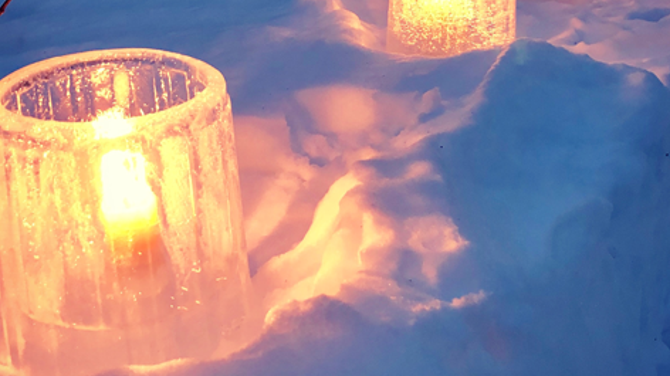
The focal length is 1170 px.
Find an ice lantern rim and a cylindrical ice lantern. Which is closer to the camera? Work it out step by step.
Ice lantern rim: at (97, 57), depth ~ 119.7 cm
Cylindrical ice lantern: at (115, 212), depth ~ 108.2 cm
Comparison: 108.2 < 119.7
Closer: cylindrical ice lantern
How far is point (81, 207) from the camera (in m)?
1.081
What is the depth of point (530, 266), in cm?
116.5
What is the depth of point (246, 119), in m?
1.491
